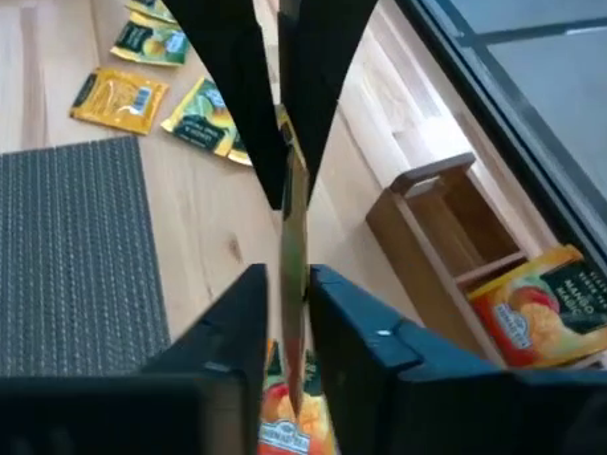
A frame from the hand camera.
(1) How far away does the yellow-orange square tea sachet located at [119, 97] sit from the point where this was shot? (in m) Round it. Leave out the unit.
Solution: 0.40
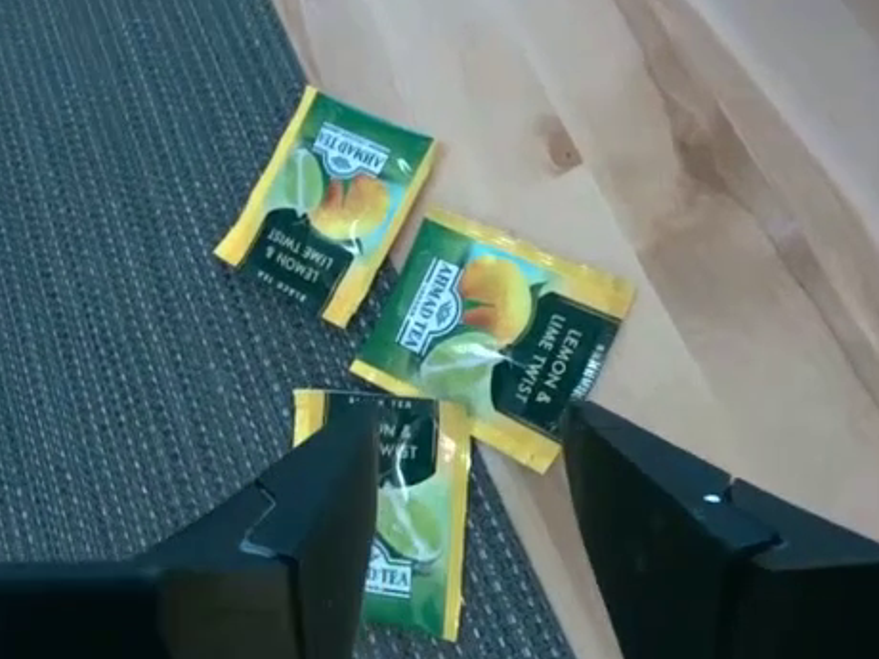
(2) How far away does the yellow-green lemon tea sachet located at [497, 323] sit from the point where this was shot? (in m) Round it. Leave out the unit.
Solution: 0.21
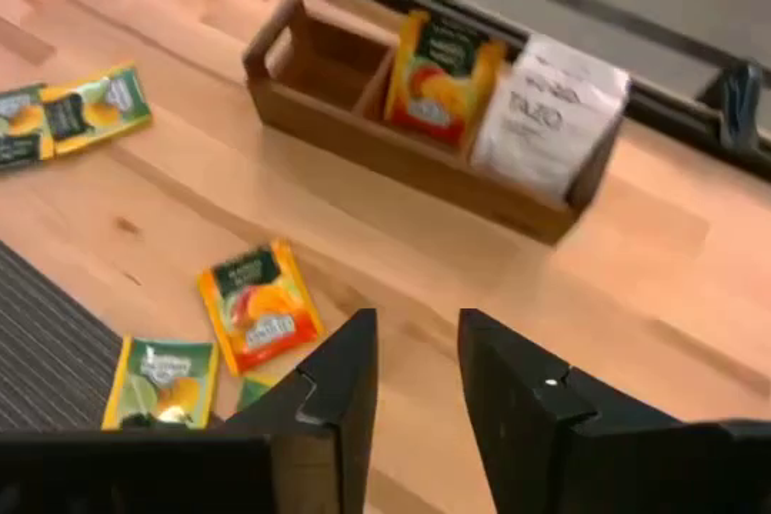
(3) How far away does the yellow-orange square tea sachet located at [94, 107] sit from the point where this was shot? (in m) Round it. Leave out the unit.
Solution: 0.37
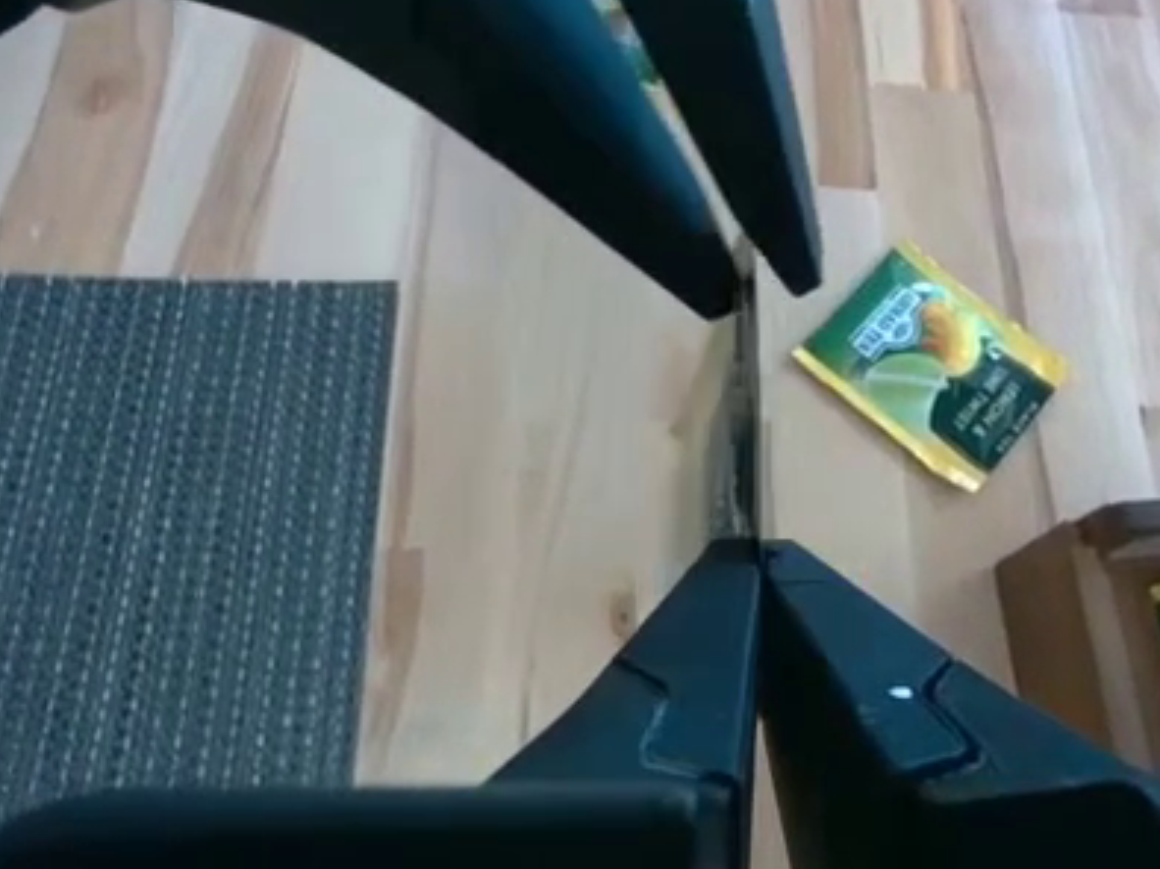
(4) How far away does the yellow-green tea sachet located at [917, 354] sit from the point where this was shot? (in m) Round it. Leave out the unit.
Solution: 0.33
